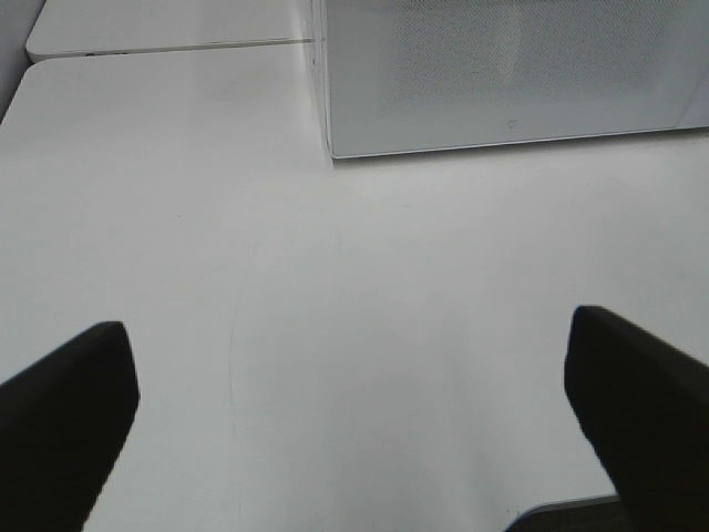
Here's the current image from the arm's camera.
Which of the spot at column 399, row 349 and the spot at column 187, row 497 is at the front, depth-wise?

the spot at column 187, row 497

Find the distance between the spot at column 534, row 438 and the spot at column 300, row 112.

around 41.3 cm

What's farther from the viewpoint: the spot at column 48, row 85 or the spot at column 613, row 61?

the spot at column 48, row 85

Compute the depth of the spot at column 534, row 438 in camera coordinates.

around 36.8 cm

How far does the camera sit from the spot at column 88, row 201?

around 52.8 cm

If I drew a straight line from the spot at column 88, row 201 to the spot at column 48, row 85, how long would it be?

around 23.0 cm

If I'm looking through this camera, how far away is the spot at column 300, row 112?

around 61.7 cm

